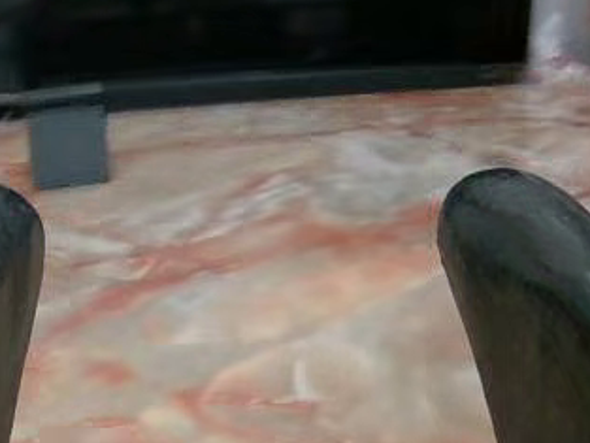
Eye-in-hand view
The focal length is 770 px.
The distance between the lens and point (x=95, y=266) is 47.5 centimetres.
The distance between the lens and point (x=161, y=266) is 47.2 centimetres.
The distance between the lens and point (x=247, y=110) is 83.4 centimetres.
